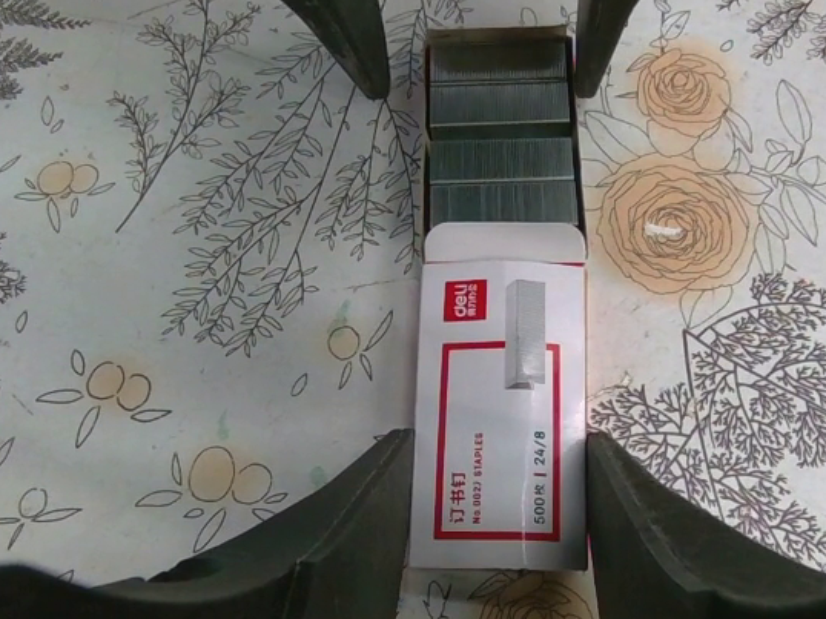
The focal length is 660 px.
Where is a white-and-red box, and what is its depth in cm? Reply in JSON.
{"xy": [501, 406], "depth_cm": 14.4}
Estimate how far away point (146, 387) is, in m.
0.158
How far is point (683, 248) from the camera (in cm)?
16.8
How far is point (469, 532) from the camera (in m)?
0.137
